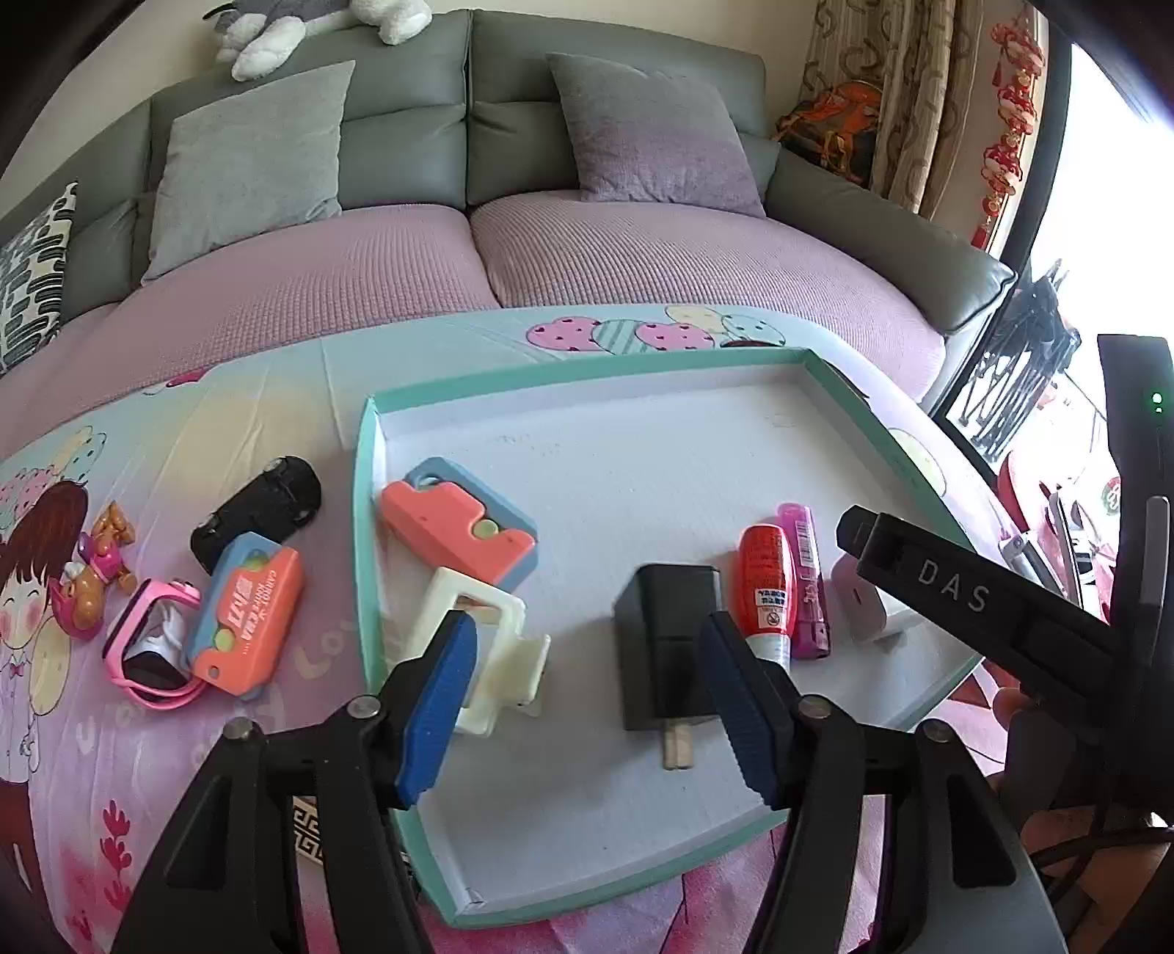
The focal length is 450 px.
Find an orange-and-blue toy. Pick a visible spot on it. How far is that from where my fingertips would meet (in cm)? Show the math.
Where the fingertips would meet: at (584, 623), depth ≈ 13.1 cm
Orange-and-blue toy: at (442, 511), depth ≈ 17.7 cm
Forward = object depth − fingertip depth = 17.7 − 13.1 = 4.6 cm
Right of the fingertips ≈ -5.8 cm
Down from the fingertips ≈ -3.2 cm
Distance = √(forward² + right² + down²) = √(4.6² + (-5.8)² + (-3.2)²) = 8.1 cm
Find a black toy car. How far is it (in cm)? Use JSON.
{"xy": [279, 501], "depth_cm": 17.9}
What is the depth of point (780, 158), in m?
0.838
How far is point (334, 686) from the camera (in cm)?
14.9
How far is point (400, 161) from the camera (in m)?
0.611
